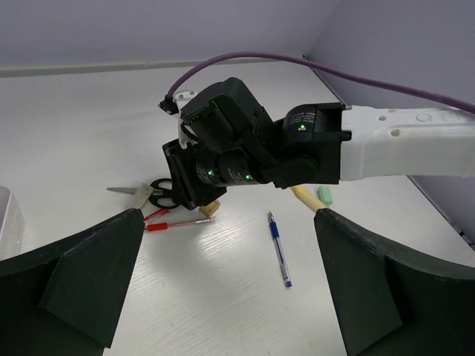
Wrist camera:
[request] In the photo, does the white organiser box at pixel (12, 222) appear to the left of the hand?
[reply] Yep.
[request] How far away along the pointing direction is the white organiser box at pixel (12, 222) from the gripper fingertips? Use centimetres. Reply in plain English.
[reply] The fingertips would draw level with the white organiser box at pixel (12, 222) after a forward move of 9.4 centimetres.
